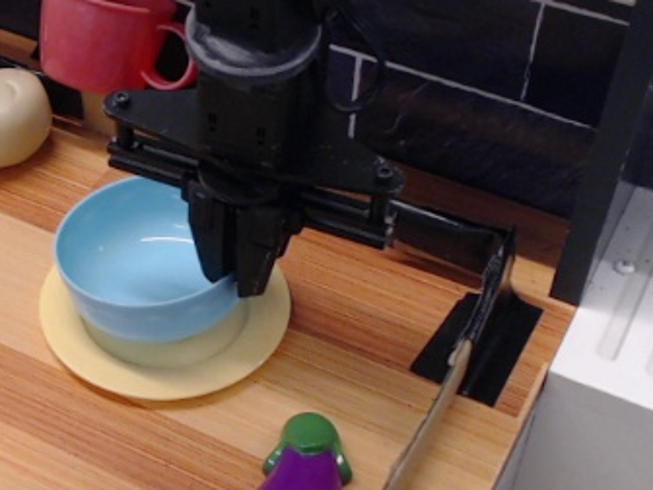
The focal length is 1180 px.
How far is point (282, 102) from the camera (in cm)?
35.3
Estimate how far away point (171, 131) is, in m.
0.387
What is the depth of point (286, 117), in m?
0.364
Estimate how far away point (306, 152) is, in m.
0.380
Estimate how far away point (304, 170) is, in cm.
37.5
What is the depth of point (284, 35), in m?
0.336
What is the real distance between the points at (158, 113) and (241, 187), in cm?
3.7
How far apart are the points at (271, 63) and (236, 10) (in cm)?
1.8
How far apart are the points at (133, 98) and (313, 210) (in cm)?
7.1
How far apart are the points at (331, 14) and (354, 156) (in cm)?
5.7
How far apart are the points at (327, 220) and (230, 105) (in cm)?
5.5
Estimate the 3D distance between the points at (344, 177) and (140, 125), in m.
0.070
